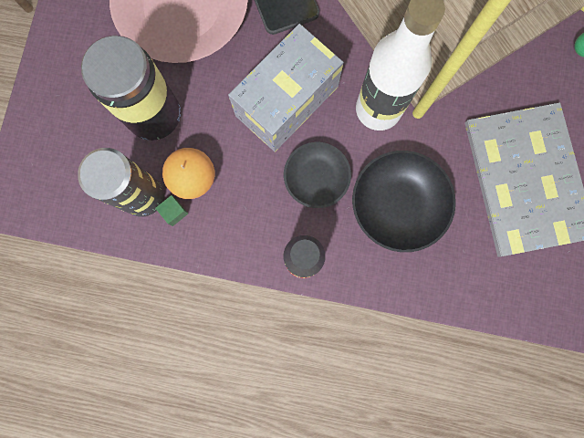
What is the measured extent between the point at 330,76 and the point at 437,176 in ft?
0.582

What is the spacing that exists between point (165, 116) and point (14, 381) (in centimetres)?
119.5

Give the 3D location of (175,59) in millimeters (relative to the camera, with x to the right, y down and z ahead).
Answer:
(-147, -201, 623)

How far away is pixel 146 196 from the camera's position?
21.82 inches

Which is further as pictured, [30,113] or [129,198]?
[30,113]

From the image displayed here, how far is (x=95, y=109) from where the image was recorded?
0.637 metres

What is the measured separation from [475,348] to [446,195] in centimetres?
96.4

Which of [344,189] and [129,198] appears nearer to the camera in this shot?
[129,198]

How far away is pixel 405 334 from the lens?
4.641 feet

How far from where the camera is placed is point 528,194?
1.994 ft

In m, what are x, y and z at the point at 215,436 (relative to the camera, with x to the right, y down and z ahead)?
(-0.213, 0.609, 1.380)

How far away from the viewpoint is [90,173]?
1.602 ft

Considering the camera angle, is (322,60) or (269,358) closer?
(322,60)

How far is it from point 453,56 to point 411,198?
7.65 inches

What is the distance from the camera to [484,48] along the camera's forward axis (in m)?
0.631

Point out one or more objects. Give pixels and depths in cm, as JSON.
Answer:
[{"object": "bottle", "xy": [304, 256], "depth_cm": 50.2}]

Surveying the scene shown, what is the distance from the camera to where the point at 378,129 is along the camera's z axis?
2.054 feet

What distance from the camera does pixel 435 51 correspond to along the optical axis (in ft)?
2.071
